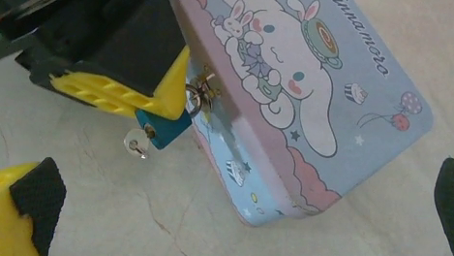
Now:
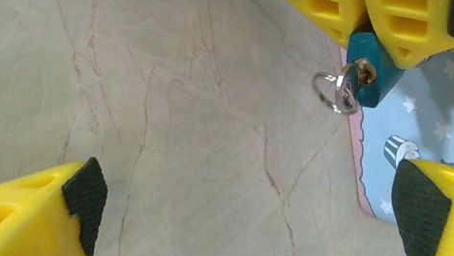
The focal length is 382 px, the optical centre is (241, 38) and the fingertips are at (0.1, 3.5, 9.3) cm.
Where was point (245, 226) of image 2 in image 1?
out of view
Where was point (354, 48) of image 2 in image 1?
[141, 120]
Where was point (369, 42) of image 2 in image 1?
[141, 114]
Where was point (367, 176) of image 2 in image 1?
[235, 199]
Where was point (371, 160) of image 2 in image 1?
[230, 186]
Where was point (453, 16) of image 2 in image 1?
[138, 90]
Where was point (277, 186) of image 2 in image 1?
[166, 228]
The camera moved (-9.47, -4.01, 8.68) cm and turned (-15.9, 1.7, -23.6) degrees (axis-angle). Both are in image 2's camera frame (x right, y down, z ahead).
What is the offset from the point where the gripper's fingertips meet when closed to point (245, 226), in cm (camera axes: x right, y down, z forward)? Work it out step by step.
In image 1: out of view, so can't triangulate
Depth by eye ≈ 14.7 cm
Right of the camera = (x - centre x) · depth / focal length = (245 - 241) · 14.7 / 382 = 0.2 cm
Down from the camera = (y - centre y) · depth / focal length = (226 - 38) · 14.7 / 382 = 7.2 cm
Offset = (right, down, depth) - fingertips = (0.2, 7.2, 14.7) - (0.1, 3.5, 9.3) = (0.1, 3.7, 5.4) cm
Between the fingers? no
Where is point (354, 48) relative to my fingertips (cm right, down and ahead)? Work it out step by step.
In image 1: (141, 120)
Lens distortion: small
With the camera's turn undone = (141, 120) rotated by (15.9, -1.7, 23.6) degrees = (127, -33)
Shift in x = 127 - 354 = -227 px
Pixels from centre = 127 - 241 = -114 px
Depth = (focal length · move right - pixels from centre · move ahead) / shift = (382 · (-9.47) - (-114) · 8.68) / (-227) = (-3617.54 - (-989.52)) / (-227) = -2628.02 / (-227) = 11.6 cm
Right of the camera = (x - centre x) · depth / focal length = (354 - 241) · 11.6 / 382 = 3.4 cm
Down from the camera = (y - centre y) · depth / focal length = (48 - 38) · 11.6 / 382 = 0.3 cm
Offset = (right, down, depth) - fingertips = (3.4, 0.3, 11.6) - (0.1, 3.5, 9.3) = (3.3, -3.2, 2.3) cm
Between the fingers? no
